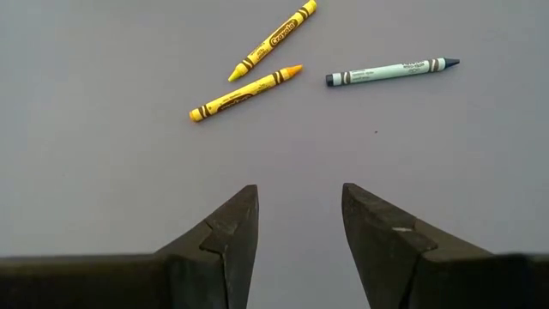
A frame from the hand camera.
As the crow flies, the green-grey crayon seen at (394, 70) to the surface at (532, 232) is 12.7 centimetres.
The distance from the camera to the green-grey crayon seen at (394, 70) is 19.5 centimetres.
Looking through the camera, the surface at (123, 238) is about 19.5 centimetres away.
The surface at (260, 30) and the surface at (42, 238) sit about 22.8 centimetres from each other.
